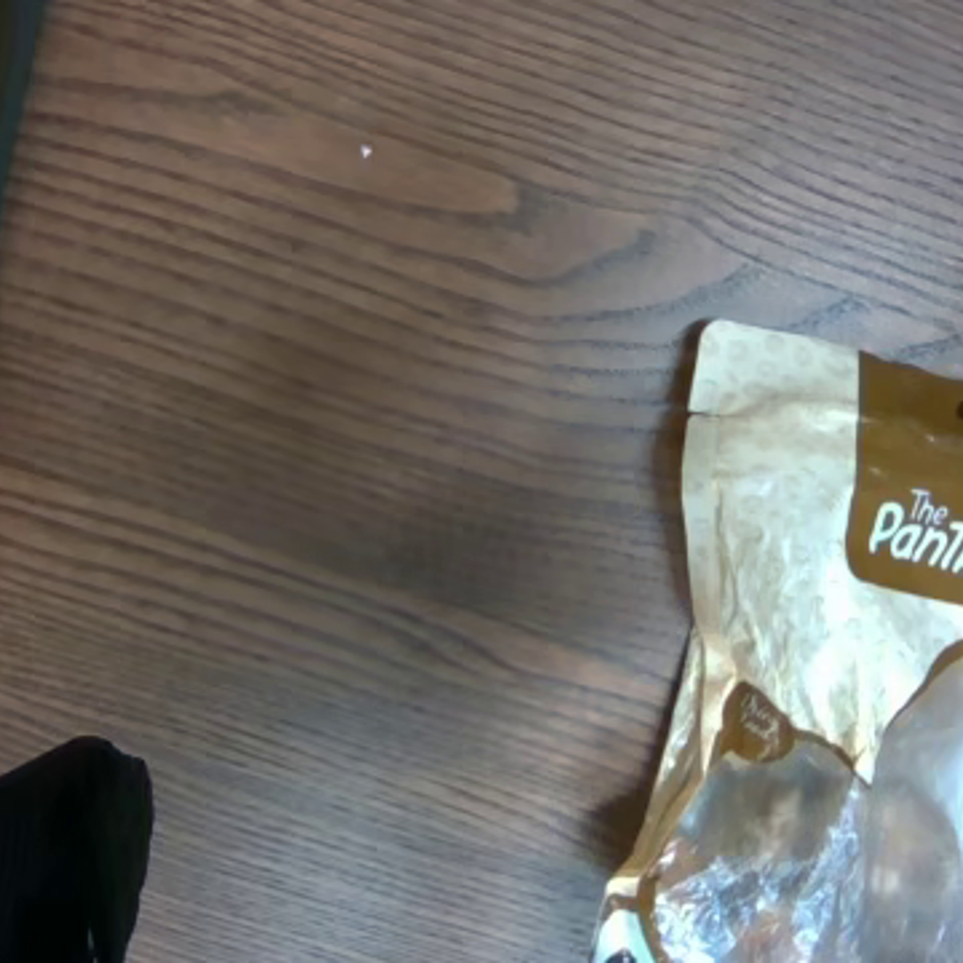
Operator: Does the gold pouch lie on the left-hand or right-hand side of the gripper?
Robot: right
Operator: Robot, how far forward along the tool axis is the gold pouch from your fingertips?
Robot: 13.0cm
